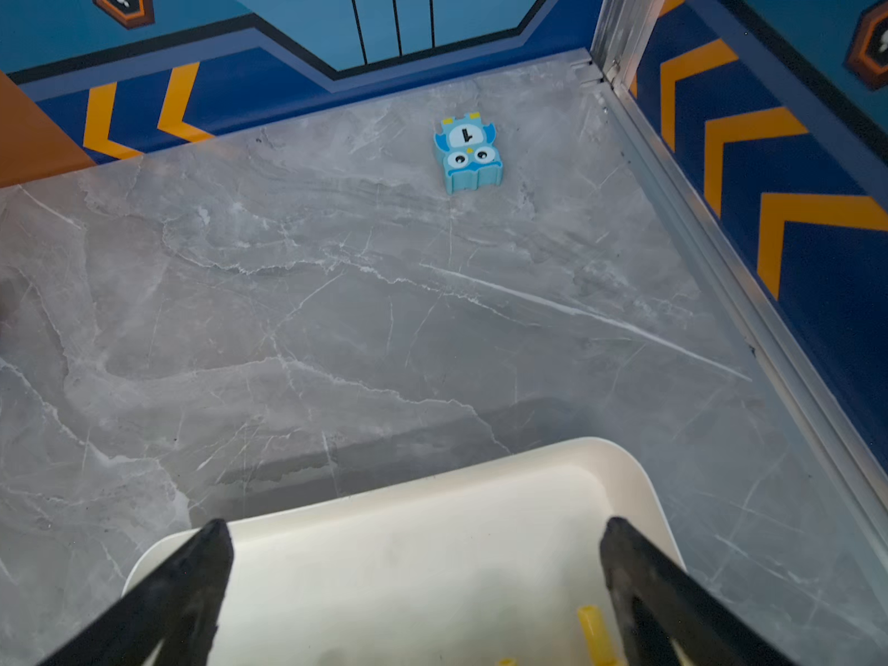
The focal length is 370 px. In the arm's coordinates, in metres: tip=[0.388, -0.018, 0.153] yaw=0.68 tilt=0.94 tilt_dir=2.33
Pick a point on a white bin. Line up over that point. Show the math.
White bin: pixel (413, 490)
Where the gripper would land: (443, 533)
Error right in the picture ≈ -0.015 m
Error up in the picture ≈ 0.020 m
Picture right, in the arm's axes = (cos(yaw), sin(yaw)) = (cos(0.68), sin(0.68)) = (0.778, 0.629)
Picture up, in the arm's axes = (-sin(yaw), cos(yaw)) = (-0.629, 0.778)
Move = error right · picture right + error up · picture up = -0.015 · (0.778, 0.629) + 0.020 · (-0.629, 0.778) = (-0.024, 0.006) m
New position = tip + move = (0.388, -0.018) + (-0.024, 0.006) = (0.364, -0.012) m
Distance to move = √((-0.024)² + 0.006²) = 0.025 m
Lined up already (within 0.02 m)? 0.025 ≥ 0.02, so no
